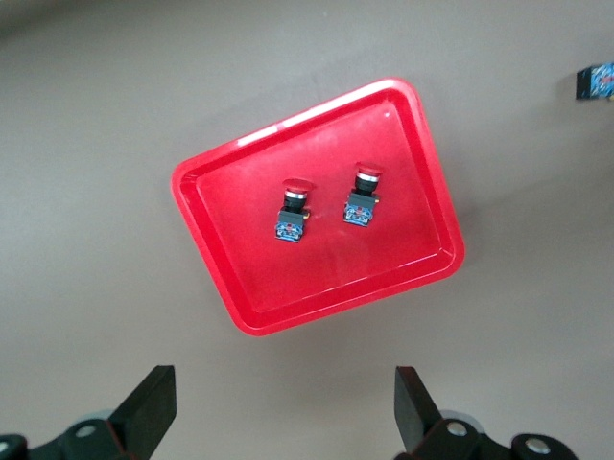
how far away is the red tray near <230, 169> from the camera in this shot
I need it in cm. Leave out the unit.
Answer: 49.8
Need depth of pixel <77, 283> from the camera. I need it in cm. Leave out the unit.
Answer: 56.0
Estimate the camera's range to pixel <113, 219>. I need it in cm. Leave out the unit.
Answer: 53.0
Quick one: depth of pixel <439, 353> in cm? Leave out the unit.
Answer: 54.7
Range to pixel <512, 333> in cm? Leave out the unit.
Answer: 53.2
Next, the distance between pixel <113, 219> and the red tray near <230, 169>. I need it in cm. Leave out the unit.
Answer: 19.0
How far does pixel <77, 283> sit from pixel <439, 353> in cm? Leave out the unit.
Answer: 55.5
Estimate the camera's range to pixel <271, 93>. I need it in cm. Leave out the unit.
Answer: 47.1
